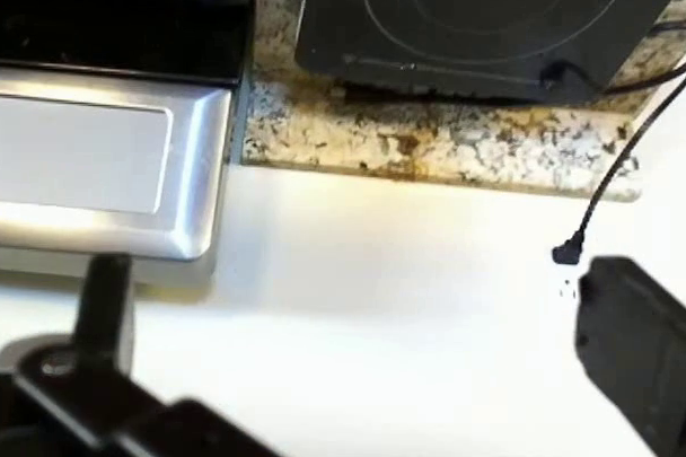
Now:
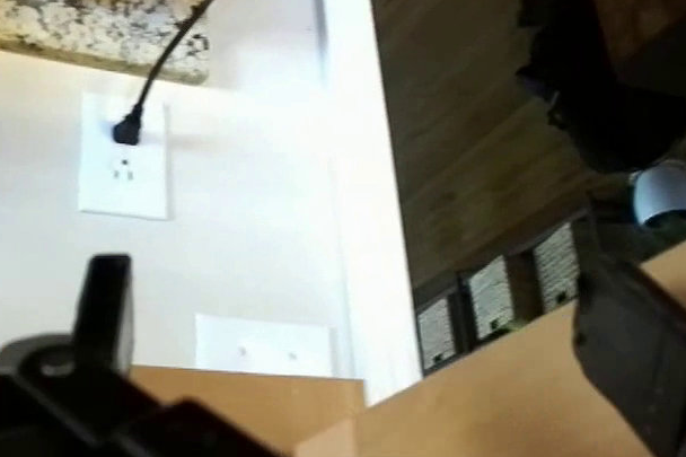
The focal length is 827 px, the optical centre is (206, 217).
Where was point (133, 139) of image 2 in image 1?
[574, 260]
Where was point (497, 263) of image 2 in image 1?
out of view
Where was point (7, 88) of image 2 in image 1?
[452, 219]
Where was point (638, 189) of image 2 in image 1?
out of view
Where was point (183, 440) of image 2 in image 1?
on the gripper
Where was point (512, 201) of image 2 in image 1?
out of view
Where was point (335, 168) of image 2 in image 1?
out of view
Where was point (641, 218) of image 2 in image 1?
out of view
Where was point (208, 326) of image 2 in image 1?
hidden
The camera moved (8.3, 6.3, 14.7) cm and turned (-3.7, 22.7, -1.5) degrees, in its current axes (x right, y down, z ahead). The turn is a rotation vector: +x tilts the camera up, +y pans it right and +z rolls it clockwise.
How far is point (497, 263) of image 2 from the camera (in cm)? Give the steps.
Match in image 1: out of view, so can't triangulate
Depth: about 377.2 cm
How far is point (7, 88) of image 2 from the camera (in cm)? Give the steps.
Match in image 1: (452, 219)
Lens distortion: small
Without the rotation = (452, 219) rotated by (3.7, -22.7, 1.5) degrees = (118, 168)
Parallax in x = 118 - 7 = 111 px
Pixels from centre = 118 - 206 = -88 px
Depth = (focal length * move right - pixels from centre * move ahead) / parallax = (827 * 8.3 - (-88) * 14.7) / 111 = (6864.1 - (-1293.6)) / 111 = 8157.7 / 111 = 73.5 cm
